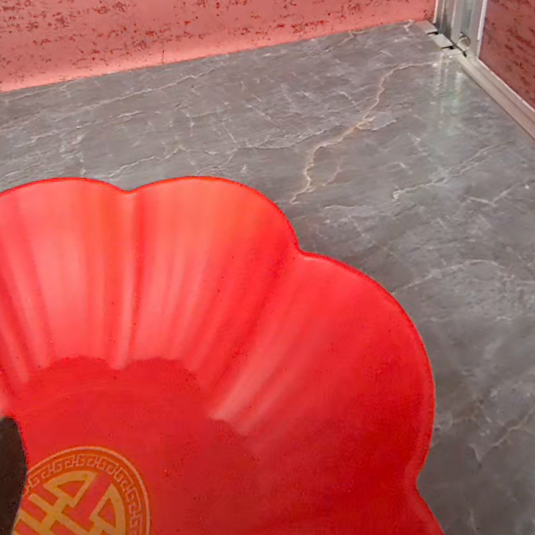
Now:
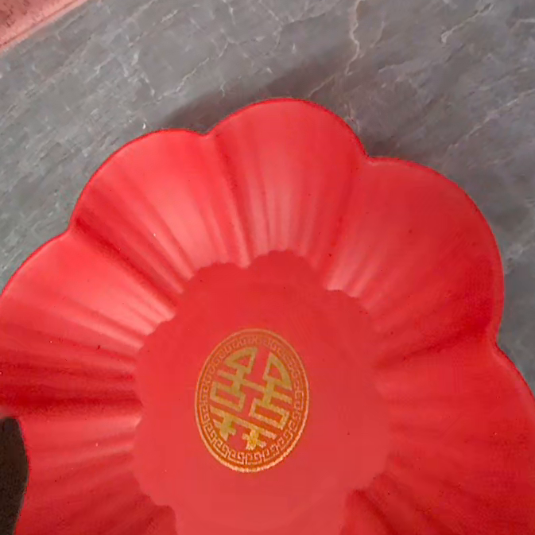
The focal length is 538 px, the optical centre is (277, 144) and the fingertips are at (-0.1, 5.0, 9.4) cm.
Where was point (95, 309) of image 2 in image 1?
out of view
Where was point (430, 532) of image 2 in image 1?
out of view
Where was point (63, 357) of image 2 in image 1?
out of view
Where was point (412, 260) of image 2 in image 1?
[326, 388]
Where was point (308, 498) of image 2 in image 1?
out of view
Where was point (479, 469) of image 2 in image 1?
out of view
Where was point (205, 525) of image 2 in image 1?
out of view
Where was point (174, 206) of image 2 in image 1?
[59, 269]
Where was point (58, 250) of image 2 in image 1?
out of view
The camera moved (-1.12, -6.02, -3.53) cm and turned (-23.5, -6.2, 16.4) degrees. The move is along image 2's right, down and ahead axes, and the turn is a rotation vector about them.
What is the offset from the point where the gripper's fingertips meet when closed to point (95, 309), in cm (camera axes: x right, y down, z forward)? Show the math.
Same point in image 1: out of view, so can't triangulate
Depth by eye: about 29.2 cm
Right of the camera: about -9.9 cm
Down from the camera: about 8.4 cm
Offset = (right, down, depth) - fingertips = (-9.9, 8.4, 29.2) - (-0.1, 5.0, 9.4) = (-9.8, 3.4, 19.8) cm
Would the fingertips close on that exact spot? no
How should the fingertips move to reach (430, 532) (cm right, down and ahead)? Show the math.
Same point in image 1: out of view, so can't triangulate
Depth by eye: about 20.2 cm
Right of the camera: about 5.8 cm
Down from the camera: about 13.7 cm
Offset = (right, down, depth) - fingertips = (5.8, 13.7, 20.2) - (-0.1, 5.0, 9.4) = (5.9, 8.7, 10.8) cm
Would the fingertips close on that exact spot? no
